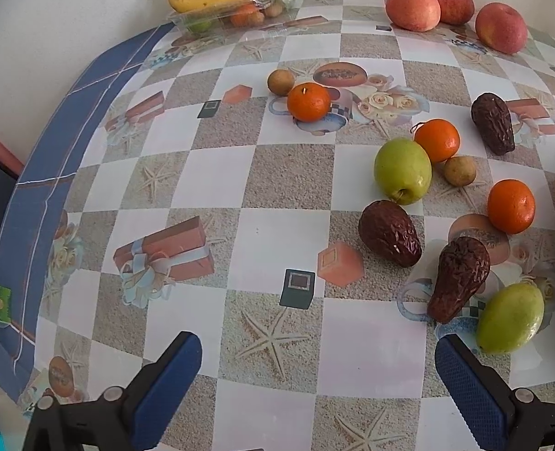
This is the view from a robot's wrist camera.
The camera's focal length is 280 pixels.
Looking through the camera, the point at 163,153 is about ten inches away.
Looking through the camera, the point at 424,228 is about seven inches away.
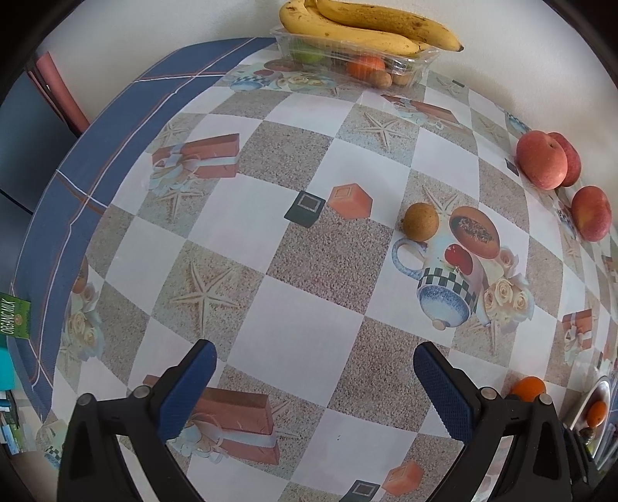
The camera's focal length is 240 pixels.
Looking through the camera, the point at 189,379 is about three inches away.
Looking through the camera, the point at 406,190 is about seven inches away.
